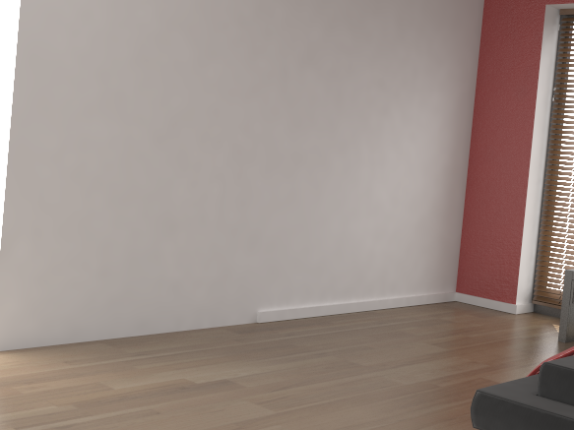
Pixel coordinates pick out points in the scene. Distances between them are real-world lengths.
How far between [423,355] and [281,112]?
1532 mm

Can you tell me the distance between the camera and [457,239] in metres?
6.15

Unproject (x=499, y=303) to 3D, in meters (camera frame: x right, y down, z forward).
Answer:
(1.46, 0.61, 5.92)

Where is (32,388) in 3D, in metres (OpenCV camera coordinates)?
(-0.94, 0.64, 3.38)

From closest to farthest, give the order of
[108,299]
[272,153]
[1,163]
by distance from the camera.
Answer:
1. [1,163]
2. [108,299]
3. [272,153]

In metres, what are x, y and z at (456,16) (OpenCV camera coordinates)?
(1.15, -1.36, 5.84)

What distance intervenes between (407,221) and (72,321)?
2.44 metres

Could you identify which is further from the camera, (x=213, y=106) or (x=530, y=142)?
(x=530, y=142)

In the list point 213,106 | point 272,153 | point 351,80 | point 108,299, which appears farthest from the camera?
point 351,80

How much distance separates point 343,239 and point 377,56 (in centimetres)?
115

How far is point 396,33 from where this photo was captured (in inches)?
214

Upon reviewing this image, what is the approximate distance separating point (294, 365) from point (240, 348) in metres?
0.36

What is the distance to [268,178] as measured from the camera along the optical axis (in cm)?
483

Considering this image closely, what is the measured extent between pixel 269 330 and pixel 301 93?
1.33m

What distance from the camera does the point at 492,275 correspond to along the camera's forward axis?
598 cm

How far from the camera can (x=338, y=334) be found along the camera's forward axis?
15.6 ft

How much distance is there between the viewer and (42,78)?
12.6 ft

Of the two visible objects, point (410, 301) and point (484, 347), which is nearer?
point (484, 347)

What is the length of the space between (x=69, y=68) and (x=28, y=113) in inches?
11.0

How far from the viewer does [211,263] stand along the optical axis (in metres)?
4.62

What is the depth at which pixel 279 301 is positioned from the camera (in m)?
5.00

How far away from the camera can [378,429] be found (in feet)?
10.4

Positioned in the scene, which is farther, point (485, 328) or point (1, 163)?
point (485, 328)
